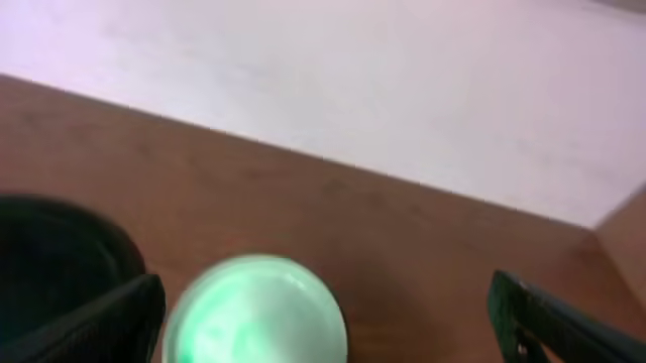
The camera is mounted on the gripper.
**Which is at less depth: point (85, 56) or point (312, 297)?**
point (312, 297)

**Along the viewing direction, how far away is point (123, 295)?**
~7.8 centimetres

**From this vantage point, how far off is point (580, 44)?**
~47.2 centimetres

**What's the length of the vector from point (85, 56) to point (288, 169)?**
~41.3 centimetres

**Measured from the camera, is point (330, 257) farther than point (288, 169)?**
no

